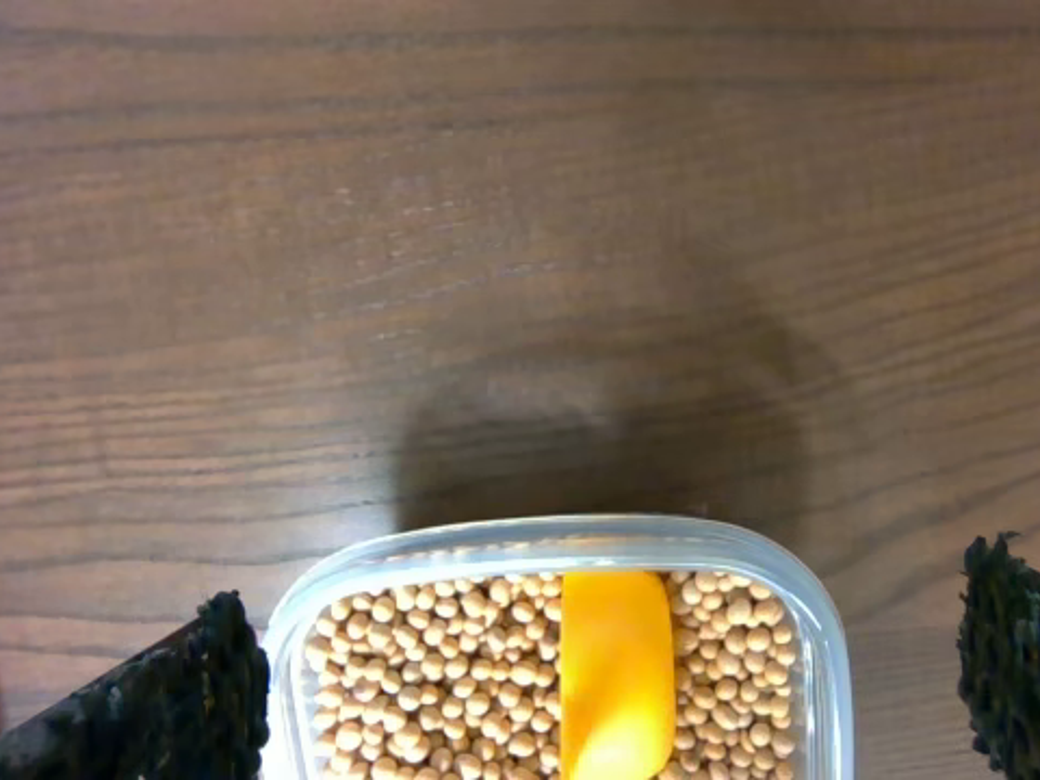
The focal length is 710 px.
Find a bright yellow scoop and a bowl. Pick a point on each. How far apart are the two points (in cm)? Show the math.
Bright yellow scoop: pixel (618, 631), depth ~ 18.8 cm
Bowl: pixel (651, 542), depth ~ 18.4 cm
Difference in the image plane ~ 2.6 cm
Depth difference = 18.8 - 18.4 = 0.4 cm
Distance = sqrt(difference in the image plane**2 + depth difference**2) = sqrt(2.6**2 + 0.4**2) = 2.6 cm
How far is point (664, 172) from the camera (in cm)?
23.6
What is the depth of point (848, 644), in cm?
26.2
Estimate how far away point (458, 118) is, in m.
0.23
